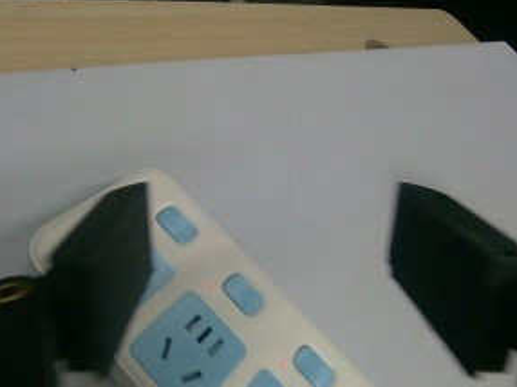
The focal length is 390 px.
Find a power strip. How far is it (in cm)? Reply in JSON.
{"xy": [221, 342], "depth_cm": 15.4}
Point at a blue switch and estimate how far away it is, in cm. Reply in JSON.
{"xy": [241, 292], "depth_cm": 16.9}
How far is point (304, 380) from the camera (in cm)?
15.9
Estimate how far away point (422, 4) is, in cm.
116.5
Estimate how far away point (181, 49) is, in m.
0.32
